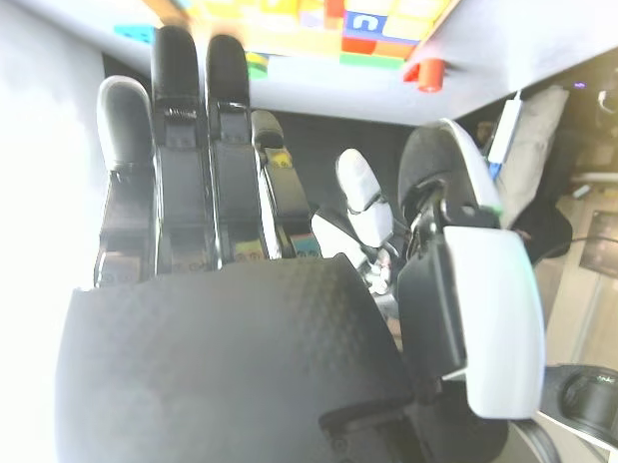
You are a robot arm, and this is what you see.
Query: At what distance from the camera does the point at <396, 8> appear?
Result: About 225mm from the camera.
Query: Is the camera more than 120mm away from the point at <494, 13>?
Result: yes
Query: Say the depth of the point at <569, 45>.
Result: It's 320mm away.
